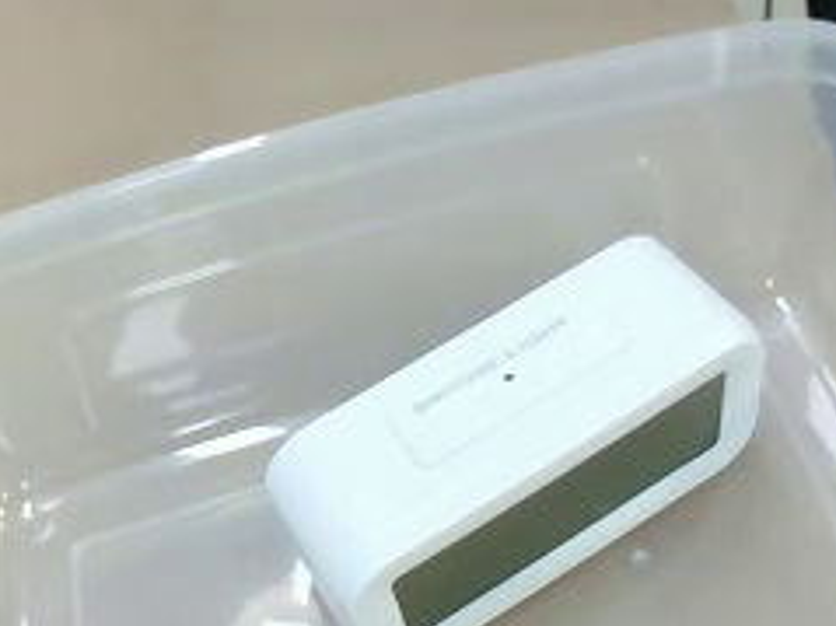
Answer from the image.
estimated depth of the unwrapped clock: 320 mm
the unwrapped clock real-world length: 132 mm
